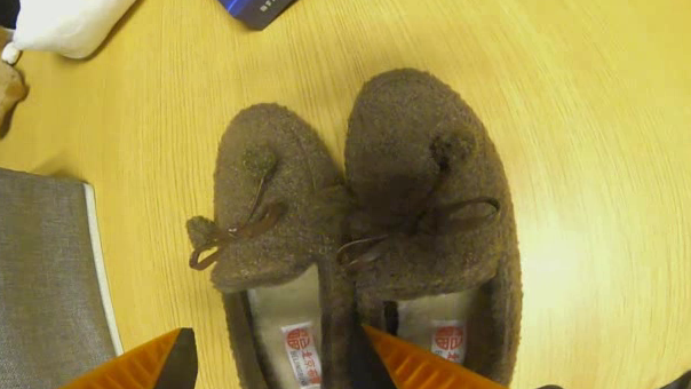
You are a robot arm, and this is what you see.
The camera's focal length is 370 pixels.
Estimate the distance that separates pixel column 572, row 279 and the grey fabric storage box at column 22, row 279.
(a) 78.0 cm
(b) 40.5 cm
(b) 40.5 cm
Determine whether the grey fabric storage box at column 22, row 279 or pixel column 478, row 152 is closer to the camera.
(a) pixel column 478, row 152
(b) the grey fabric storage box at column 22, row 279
(a) pixel column 478, row 152
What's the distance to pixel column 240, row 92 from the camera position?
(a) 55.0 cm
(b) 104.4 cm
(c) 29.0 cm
(c) 29.0 cm
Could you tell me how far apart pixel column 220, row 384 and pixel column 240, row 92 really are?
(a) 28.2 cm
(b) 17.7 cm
(a) 28.2 cm
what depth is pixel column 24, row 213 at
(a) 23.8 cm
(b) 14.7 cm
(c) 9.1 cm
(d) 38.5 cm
(a) 23.8 cm
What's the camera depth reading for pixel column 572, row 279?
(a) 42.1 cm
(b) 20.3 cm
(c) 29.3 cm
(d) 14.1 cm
(b) 20.3 cm
